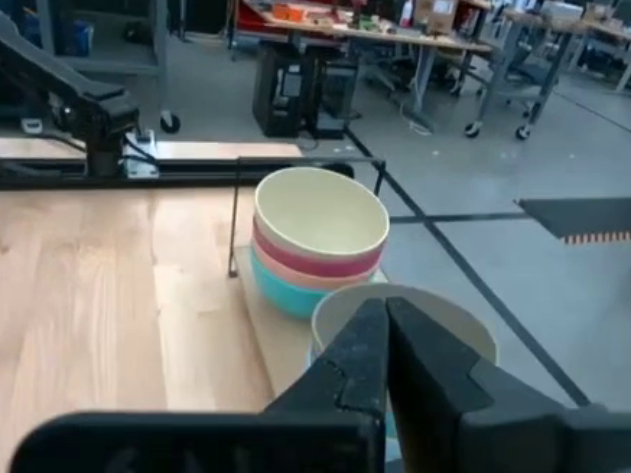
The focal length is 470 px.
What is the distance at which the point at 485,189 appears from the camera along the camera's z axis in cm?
296.3

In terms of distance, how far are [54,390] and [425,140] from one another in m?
3.305

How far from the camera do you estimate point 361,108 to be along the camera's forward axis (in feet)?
12.577

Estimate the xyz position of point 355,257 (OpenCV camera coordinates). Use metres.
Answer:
(0.040, 0.021, 0.459)

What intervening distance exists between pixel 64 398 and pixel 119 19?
3502 mm

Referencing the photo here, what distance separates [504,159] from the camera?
11.235 ft

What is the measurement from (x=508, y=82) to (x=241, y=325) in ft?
13.771

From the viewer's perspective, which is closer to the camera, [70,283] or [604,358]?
[70,283]

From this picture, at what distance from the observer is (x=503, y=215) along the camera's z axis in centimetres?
270.4

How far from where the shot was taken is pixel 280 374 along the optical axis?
485 mm

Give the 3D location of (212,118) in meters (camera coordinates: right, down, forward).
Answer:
(-0.675, -0.780, 3.131)

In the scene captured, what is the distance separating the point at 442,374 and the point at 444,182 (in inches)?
118.65

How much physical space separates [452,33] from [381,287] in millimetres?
3477

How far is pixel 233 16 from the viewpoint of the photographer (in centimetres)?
423.5

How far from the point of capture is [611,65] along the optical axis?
234.30 inches

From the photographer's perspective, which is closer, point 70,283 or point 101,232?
point 70,283

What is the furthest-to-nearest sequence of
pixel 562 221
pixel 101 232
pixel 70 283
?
pixel 562 221 → pixel 101 232 → pixel 70 283

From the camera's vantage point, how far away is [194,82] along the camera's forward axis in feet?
11.832

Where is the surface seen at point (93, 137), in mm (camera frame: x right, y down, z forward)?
(-343, -153, 736)

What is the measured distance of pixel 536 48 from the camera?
167.23 inches

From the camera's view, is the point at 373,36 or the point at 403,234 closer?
the point at 403,234

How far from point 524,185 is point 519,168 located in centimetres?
27.0

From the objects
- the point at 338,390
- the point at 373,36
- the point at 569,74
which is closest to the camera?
the point at 338,390
